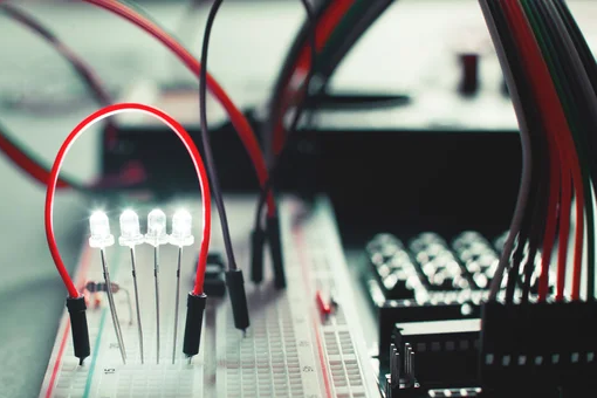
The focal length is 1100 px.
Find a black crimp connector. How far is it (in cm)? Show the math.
Pixel: (275, 251)
Endpoints: (272, 217), (281, 288)
Size in pixels = √((281 - 272)² + (288 - 217)²) = 72 px
Actual size ≈ 1.5 cm
Distance = focal length · actual size / size in pixels = 1100 · 1.5 / 72 = 22.9 cm
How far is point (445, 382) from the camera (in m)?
0.192
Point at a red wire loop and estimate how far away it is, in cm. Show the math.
Pixel: (191, 152)
Endpoints: (46, 199), (205, 176)
Size in pixels = √((205 - 46)² + (199 - 176)²) = 161 px
Actual size ≈ 2.7 cm
Distance = focal length · actual size / size in pixels = 1100 · 2.7 / 161 = 18.4 cm
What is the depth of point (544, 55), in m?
0.177
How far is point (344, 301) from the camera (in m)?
0.215
